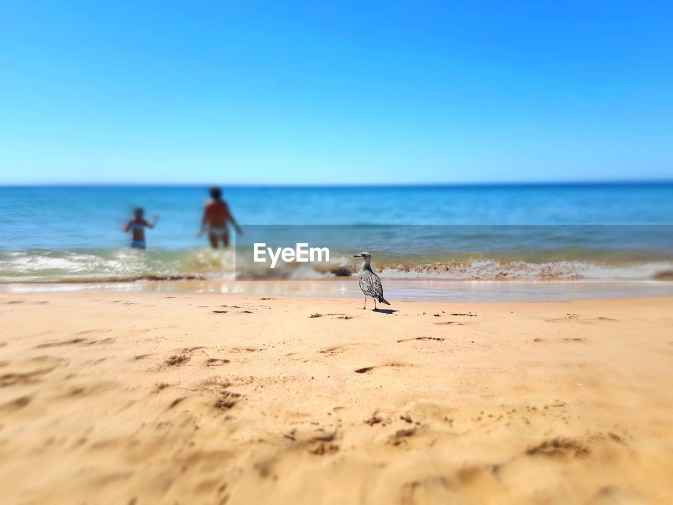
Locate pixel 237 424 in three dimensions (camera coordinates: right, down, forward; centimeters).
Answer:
(-58, 102, 252)

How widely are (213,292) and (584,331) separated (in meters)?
6.45

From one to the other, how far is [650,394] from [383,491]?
2.39 metres

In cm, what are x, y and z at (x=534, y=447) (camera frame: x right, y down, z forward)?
(111, 110, 238)

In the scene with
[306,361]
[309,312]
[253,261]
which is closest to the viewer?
[306,361]

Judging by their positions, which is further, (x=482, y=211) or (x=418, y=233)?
(x=482, y=211)

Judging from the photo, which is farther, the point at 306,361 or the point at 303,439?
the point at 306,361

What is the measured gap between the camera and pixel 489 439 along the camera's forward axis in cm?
246

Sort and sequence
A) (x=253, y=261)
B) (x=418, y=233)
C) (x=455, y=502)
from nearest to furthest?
(x=455, y=502)
(x=253, y=261)
(x=418, y=233)

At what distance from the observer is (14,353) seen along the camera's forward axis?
134 inches

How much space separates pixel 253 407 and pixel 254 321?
2.42 meters

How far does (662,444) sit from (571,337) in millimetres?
2273

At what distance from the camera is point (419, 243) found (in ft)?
53.9

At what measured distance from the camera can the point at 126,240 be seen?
14742mm

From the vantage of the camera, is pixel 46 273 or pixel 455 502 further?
pixel 46 273

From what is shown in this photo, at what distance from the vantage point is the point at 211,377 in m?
3.21

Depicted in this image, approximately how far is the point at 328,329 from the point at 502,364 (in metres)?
1.92

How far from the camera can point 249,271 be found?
1176 cm

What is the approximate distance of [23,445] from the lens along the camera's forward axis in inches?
89.4

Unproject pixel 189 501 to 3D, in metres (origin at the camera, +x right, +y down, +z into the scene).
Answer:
(-0.68, 1.15, 1.97)

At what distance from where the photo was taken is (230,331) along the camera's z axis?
457 centimetres

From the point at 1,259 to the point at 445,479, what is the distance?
1299 cm

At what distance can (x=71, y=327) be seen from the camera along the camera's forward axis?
14.4 feet
